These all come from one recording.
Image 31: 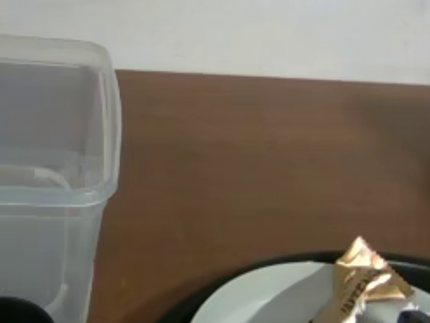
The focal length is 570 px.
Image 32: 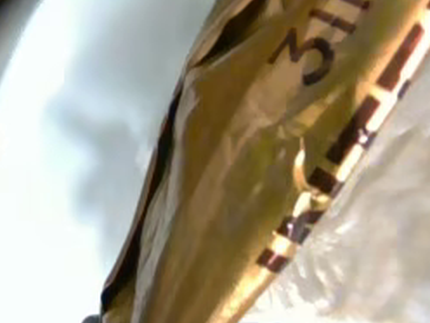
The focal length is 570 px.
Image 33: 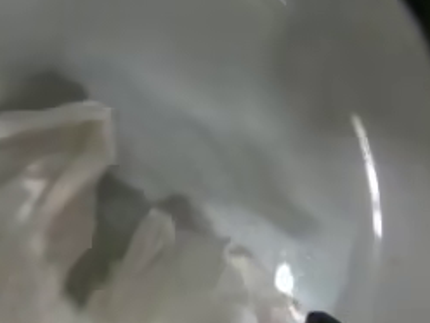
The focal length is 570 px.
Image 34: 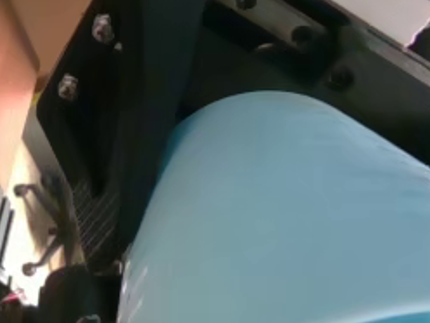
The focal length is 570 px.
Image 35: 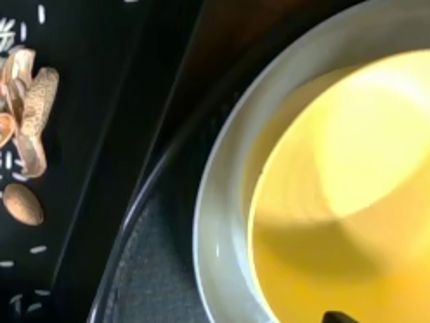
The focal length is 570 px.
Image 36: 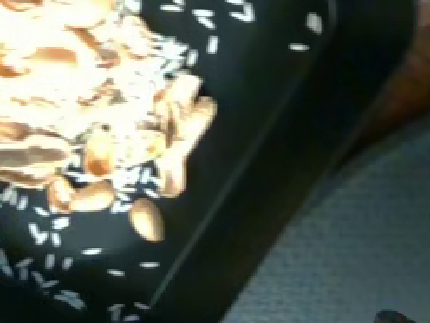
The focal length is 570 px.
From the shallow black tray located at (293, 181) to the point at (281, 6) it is 7 cm.
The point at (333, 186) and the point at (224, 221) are 5 cm apart.
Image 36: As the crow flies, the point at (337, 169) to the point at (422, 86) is 5 cm.
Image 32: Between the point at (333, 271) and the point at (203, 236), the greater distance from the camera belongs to the point at (333, 271).
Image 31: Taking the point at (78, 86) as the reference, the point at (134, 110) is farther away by 16 cm.
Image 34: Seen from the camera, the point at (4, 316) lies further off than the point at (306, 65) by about 27 cm.
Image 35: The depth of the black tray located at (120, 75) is 22 cm.
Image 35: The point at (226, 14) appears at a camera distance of 22 cm.
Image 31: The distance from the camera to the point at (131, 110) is 54 cm.
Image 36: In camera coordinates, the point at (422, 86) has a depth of 25 cm.
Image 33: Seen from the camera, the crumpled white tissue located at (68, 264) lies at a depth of 12 cm.
